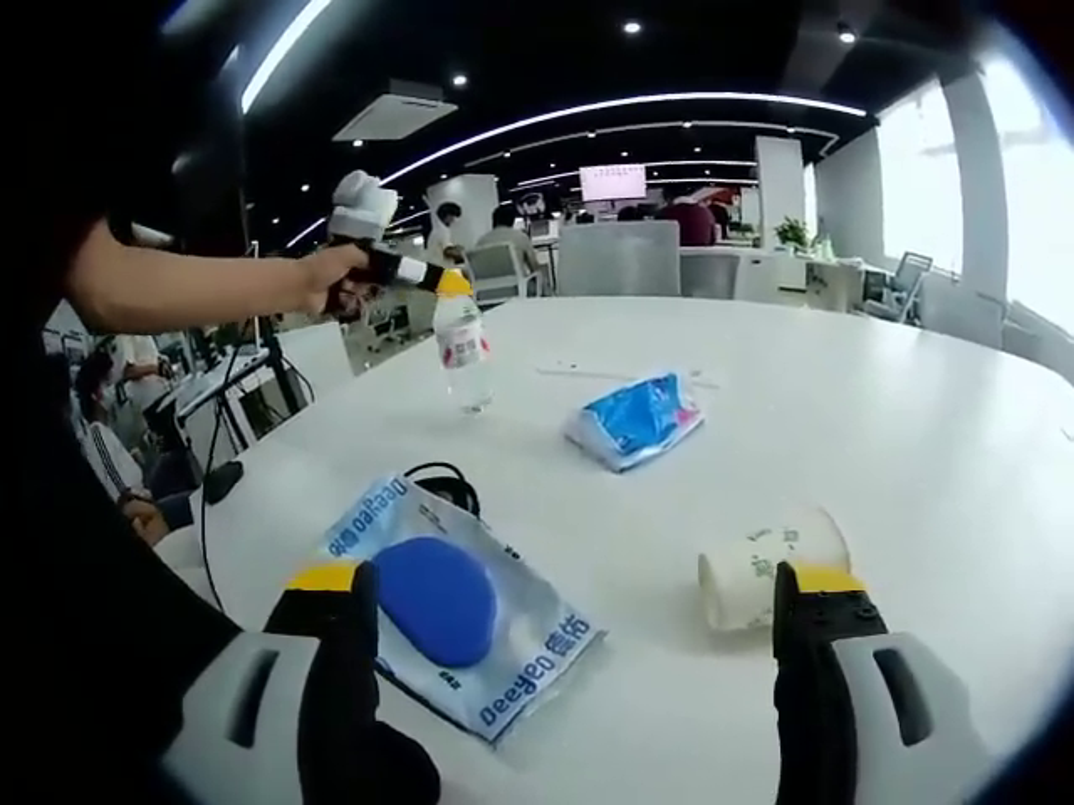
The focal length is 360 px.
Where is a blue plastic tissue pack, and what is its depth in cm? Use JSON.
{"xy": [635, 423], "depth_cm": 38.4}
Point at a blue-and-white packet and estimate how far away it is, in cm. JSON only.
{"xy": [539, 633], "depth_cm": 19.6}
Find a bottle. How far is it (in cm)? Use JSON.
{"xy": [457, 319], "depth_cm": 39.3}
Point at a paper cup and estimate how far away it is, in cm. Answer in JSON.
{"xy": [735, 571], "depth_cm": 16.9}
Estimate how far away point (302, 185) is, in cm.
324.1
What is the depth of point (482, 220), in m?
5.26
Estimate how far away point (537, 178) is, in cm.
528.5
